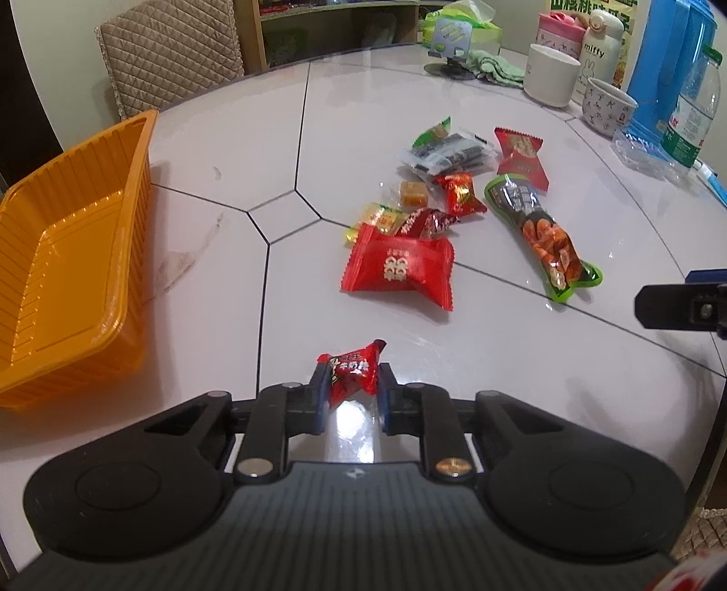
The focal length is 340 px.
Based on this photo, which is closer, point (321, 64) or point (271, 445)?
point (271, 445)

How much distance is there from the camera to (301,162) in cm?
30.0

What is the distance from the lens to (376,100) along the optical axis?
1.261 feet

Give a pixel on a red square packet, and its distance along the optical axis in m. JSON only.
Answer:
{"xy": [520, 157], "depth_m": 0.263}

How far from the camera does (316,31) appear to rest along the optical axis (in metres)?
1.123

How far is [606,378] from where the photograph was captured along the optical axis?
0.557ft

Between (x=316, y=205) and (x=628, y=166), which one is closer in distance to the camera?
(x=316, y=205)

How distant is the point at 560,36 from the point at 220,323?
643 millimetres

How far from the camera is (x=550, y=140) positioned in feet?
1.113

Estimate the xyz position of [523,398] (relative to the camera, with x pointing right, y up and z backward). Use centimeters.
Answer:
(9.6, -6.3, -16.9)

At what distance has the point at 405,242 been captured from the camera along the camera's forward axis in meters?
0.197

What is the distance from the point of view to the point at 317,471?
6.0 centimetres

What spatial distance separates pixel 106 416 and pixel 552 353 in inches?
11.24

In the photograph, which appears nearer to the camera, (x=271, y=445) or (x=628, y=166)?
(x=271, y=445)

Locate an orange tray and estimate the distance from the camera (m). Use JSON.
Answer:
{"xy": [68, 272], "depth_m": 0.228}

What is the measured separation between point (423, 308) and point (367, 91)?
1.127ft

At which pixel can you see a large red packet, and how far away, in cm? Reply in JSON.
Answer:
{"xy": [400, 270], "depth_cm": 19.1}

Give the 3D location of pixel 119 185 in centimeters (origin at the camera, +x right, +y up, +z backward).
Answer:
(-25.1, 10.9, -28.7)

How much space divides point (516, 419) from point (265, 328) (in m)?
0.155

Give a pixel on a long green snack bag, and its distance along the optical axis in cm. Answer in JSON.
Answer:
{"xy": [543, 237], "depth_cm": 21.0}

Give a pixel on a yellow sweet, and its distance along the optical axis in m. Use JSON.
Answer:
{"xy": [376, 217], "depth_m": 0.233}

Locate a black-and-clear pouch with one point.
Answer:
(448,152)

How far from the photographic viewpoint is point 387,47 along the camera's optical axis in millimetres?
562
